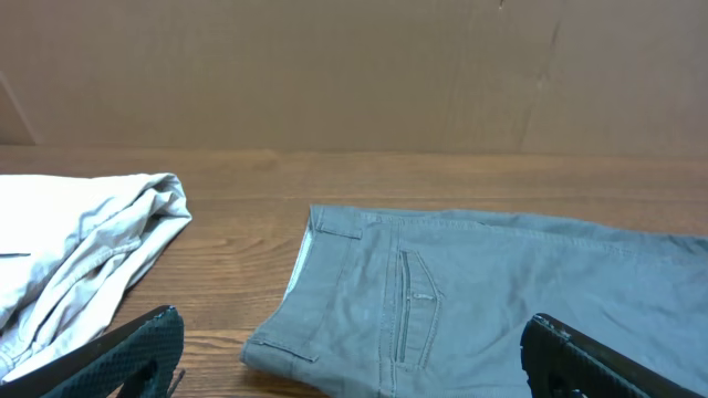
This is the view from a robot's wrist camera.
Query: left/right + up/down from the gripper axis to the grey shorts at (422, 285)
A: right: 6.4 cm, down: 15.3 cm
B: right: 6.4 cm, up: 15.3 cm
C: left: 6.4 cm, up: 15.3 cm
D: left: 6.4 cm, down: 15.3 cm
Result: A
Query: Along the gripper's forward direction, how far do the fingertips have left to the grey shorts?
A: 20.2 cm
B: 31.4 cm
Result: A
